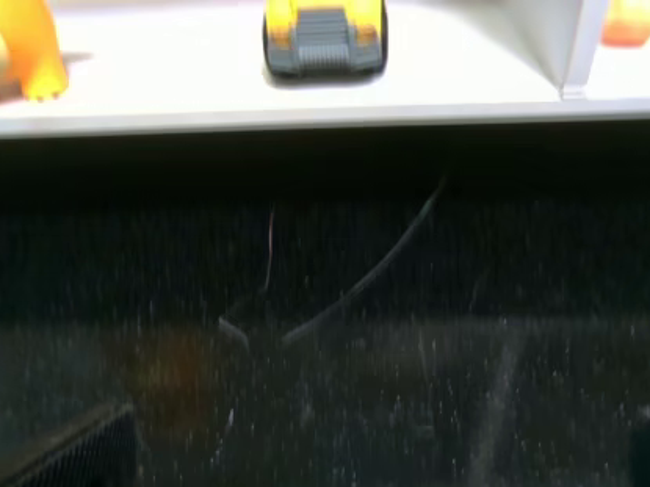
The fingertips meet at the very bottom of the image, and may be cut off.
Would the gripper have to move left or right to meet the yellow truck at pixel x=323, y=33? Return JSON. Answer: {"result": "left"}
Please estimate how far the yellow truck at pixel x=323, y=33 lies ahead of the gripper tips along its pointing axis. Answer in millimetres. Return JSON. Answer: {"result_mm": 210}
